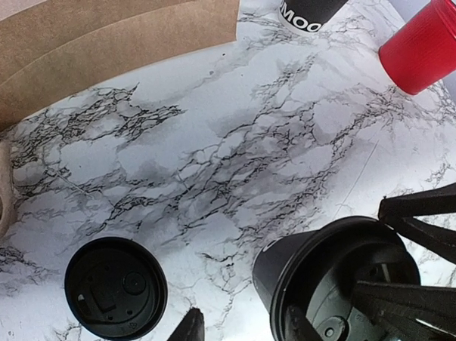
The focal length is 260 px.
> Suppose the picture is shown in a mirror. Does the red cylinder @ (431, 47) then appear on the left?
yes
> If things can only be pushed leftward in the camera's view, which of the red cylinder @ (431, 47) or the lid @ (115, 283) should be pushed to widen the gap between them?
the lid
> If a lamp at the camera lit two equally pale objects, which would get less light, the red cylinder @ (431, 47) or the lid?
the red cylinder
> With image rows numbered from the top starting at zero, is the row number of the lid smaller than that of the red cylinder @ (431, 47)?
no
